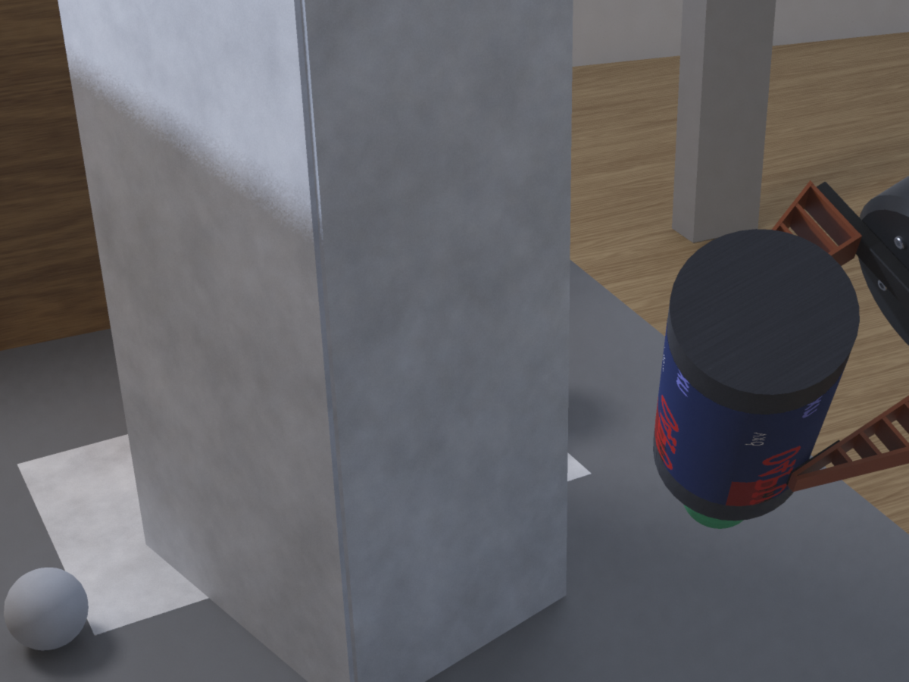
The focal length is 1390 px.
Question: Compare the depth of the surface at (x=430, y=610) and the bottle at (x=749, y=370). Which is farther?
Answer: The surface at (x=430, y=610).

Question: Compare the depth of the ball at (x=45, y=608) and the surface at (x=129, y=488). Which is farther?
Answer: The surface at (x=129, y=488).

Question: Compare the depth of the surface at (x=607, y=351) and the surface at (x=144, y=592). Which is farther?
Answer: The surface at (x=607, y=351).

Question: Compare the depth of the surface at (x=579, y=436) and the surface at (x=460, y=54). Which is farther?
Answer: The surface at (x=579, y=436).

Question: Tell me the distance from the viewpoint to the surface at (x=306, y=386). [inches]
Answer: 31.7 in.

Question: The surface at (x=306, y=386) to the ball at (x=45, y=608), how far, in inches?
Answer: 11.2 in.

